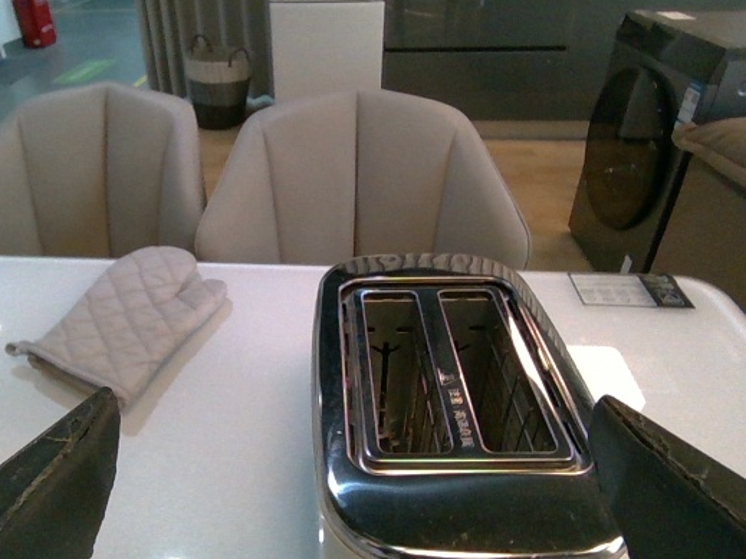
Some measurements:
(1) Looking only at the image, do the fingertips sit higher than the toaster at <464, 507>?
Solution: Yes.
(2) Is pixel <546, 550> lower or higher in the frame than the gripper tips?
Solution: In the frame, pixel <546, 550> appears lower than the gripper tips.
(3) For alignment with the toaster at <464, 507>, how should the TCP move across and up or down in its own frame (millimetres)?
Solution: Move 63 millimetres to the right and 145 millimetres down.
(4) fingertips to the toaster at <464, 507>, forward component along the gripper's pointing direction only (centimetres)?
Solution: 9.5 centimetres more.
